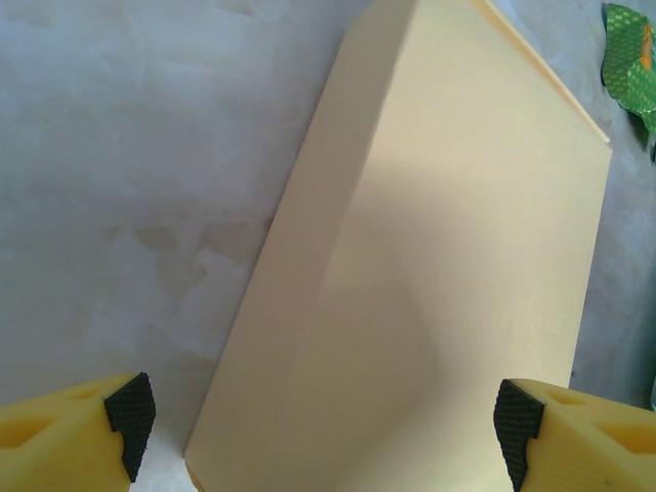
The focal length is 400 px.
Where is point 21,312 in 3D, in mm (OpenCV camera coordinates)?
(-69, 15, 92)

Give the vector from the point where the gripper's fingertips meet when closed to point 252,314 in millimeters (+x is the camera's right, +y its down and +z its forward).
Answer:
(-19, -17, 14)

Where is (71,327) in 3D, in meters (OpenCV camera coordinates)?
(-0.061, 0.019, 0.097)

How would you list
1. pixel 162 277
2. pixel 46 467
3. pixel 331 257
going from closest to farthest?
pixel 46 467
pixel 331 257
pixel 162 277

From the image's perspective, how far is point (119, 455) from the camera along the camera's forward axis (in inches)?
3.17

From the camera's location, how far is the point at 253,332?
0.334 feet

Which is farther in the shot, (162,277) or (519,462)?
(162,277)

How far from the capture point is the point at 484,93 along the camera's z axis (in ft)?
0.353

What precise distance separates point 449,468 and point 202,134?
0.366ft

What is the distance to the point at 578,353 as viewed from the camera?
0.705ft

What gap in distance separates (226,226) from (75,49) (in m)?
0.058

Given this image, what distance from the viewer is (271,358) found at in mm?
88

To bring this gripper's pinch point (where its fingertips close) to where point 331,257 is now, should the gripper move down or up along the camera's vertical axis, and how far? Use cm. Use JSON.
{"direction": "up", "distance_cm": 3.3}

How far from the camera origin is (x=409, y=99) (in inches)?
3.75

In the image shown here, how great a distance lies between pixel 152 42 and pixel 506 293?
0.121 meters

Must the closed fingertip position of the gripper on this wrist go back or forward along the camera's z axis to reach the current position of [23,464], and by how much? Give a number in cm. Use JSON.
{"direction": "back", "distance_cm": 3.8}

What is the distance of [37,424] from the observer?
0.231ft

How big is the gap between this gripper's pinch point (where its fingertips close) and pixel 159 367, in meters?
0.046

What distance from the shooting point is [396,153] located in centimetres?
9.3

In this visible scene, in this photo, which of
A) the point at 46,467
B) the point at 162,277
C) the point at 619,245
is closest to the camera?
the point at 46,467

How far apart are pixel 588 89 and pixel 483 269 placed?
20.1 cm

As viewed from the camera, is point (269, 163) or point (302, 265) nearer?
point (302, 265)

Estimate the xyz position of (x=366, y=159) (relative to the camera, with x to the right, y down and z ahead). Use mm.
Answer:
(10, -20, 89)

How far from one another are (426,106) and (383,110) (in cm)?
1.3

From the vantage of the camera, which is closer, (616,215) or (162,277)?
(162,277)

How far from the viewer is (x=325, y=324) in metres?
0.082
